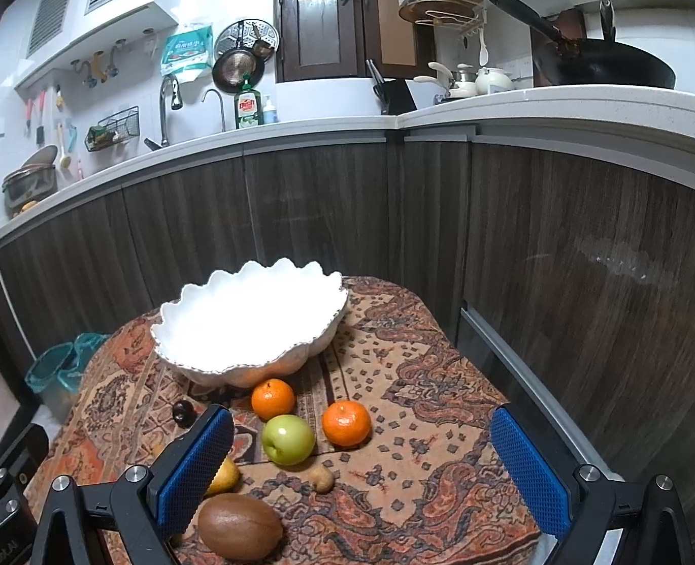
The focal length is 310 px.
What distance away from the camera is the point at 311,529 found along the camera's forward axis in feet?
0.621

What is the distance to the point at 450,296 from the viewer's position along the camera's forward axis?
650mm

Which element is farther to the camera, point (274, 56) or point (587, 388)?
point (274, 56)

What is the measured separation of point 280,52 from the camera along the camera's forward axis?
3.691 feet

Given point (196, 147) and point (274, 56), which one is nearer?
point (196, 147)

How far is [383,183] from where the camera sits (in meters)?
0.871

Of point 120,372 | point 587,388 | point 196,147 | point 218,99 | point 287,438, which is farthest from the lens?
point 218,99

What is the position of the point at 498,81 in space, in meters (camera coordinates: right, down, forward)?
(0.540, -0.767, 0.889)

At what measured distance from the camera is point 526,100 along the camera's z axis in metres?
0.291

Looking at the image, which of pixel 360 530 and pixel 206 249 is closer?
pixel 360 530

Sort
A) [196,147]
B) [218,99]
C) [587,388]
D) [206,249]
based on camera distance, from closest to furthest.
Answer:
[587,388] < [196,147] < [206,249] < [218,99]

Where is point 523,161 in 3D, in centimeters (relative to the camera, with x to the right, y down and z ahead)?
(23.4, -17.0, 35.5)

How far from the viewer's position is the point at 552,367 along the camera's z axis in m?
0.341

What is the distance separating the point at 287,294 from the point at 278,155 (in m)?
0.470

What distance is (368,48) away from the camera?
3.914ft

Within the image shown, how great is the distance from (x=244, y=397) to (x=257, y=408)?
5.3 centimetres

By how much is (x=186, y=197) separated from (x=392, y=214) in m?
0.607

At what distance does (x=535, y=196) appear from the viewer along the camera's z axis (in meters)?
0.345

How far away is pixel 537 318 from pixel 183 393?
48.2cm

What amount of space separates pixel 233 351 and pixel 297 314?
11.6 centimetres

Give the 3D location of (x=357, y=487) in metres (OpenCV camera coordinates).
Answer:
(0.007, 0.172, 0.224)

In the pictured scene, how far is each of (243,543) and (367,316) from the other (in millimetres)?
370

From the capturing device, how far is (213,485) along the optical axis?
8.21 inches
